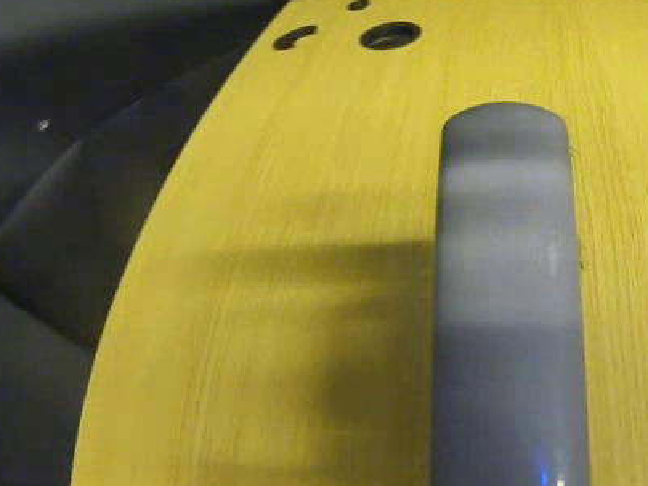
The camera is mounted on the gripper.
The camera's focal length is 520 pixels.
depth reading for point (578, 361):
101 millimeters.
nearest pick (point (369, 233), point (379, 366)):
Point (379, 366).
farther from lens, point (162, 149) or point (541, 308):
Point (162, 149).
Euclidean point (162, 149)–point (369, 233):
406 millimeters.
est. distance point (541, 308) to point (531, 271):
11 millimeters.
point (531, 271) camera range:
110 millimeters.
estimated depth of point (157, 161):
602 millimeters.
